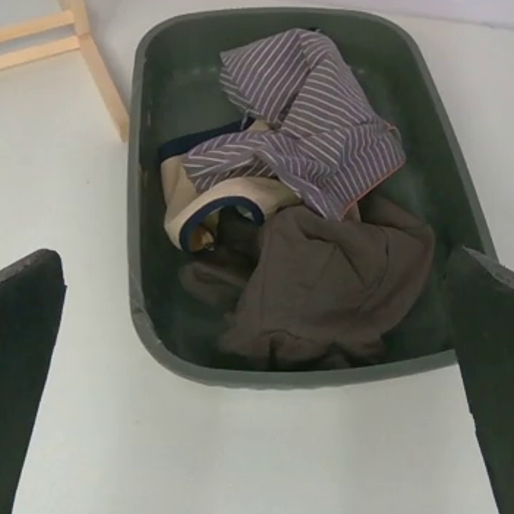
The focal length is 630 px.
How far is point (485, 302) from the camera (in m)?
0.124
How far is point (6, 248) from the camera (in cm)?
48.6
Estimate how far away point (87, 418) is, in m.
0.415
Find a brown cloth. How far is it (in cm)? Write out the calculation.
Position in the image: (336, 283)
Edges: (207, 300), (428, 273)
Size in pixels = √((428 - 207)² + (300 - 273)²) = 223 px
True size ≈ 15.5 cm
Depth = focal length × true size / size in pixels = 630 × 15.5 / 223 = 43.8 cm
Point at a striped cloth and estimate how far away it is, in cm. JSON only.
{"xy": [331, 148], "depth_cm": 45.6}
